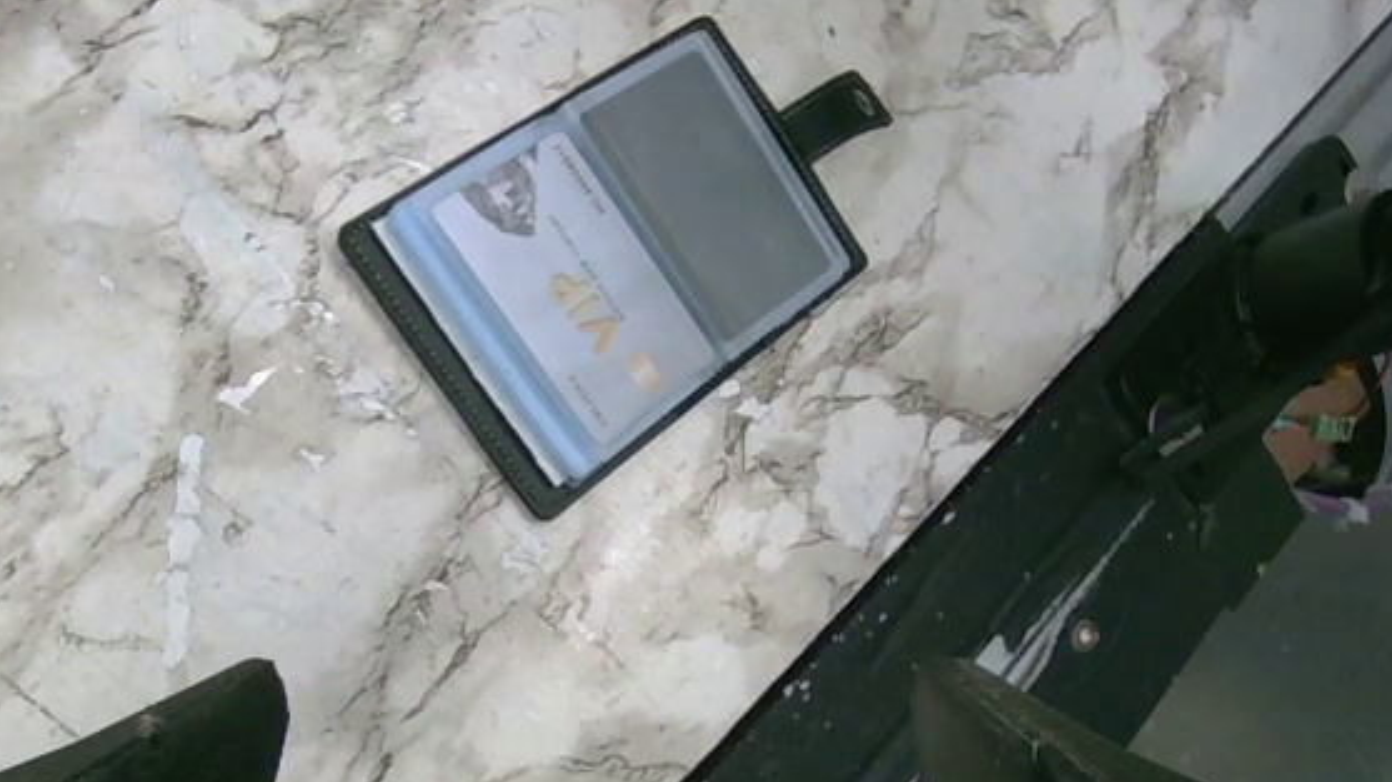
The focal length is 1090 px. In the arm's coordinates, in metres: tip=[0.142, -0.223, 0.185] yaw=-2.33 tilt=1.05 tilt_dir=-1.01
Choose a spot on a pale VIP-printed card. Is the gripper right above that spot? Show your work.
Pale VIP-printed card: at (541, 233)
Where the gripper would land: (367, 677)
Gap right in the picture ≈ 0.045 m
Gap up in the picture ≈ 0.133 m
Picture right, in the arm's axes = (cos(yaw), sin(yaw)) = (cos(-2.33), sin(-2.33)) = (-0.688, -0.725)
Picture up, in the arm's axes = (-sin(yaw), cos(yaw)) = (0.725, -0.688)
Move = gap right × picture right + gap up × picture up = 0.045 × (-0.688, -0.725) + 0.133 × (0.725, -0.688) = (0.065, -0.124) m
Goal = tip + move = (0.142, -0.223) + (0.065, -0.124) = (0.207, -0.347) m
Distance to move = √(0.065² + (-0.124)²) = 0.140 m
Lined up (within 0.02 m)? 0.140 ≥ 0.02, so no
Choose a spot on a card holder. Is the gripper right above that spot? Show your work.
Card holder: at (606, 256)
Where the gripper would land: (367, 677)
Gap right in the picture ≈ 0.066 m
Gap up in the picture ≈ 0.130 m
Picture right, in the arm's axes = (cos(yaw), sin(yaw)) = (cos(-2.33), sin(-2.33)) = (-0.688, -0.725)
Picture up, in the arm's axes = (-sin(yaw), cos(yaw)) = (0.725, -0.688)
Move = gap right × picture right + gap up × picture up = 0.066 × (-0.688, -0.725) + 0.130 × (0.725, -0.688) = (0.049, -0.137) m
Goal = tip + move = (0.142, -0.223) + (0.049, -0.137) = (0.191, -0.360) m
Distance to move = √(0.049² + (-0.137)²) = 0.145 m
Lined up (within 0.02 m)? 0.145 ≥ 0.02, so no
